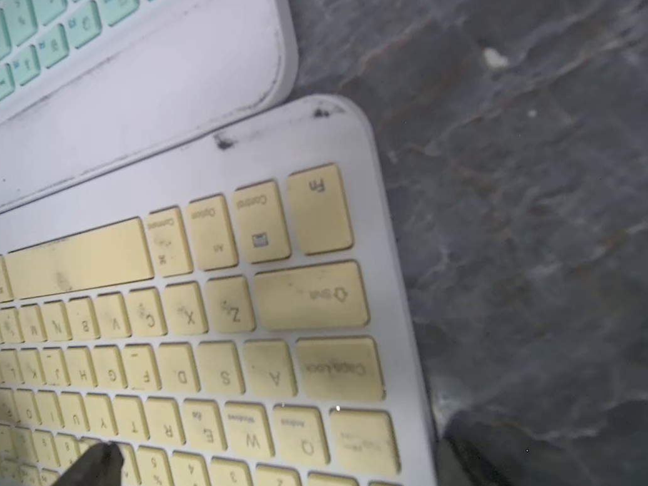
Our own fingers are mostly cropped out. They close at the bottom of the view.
To bring the jaws onto the cream-keyed wireless keyboard near x=176, y=311 vertically in the wrist view, the gripper should travel 1.0 centimetres up.
Centering the tool tip on the cream-keyed wireless keyboard near x=176, y=311 calls for a sideways translation of 3.2 centimetres to the left.
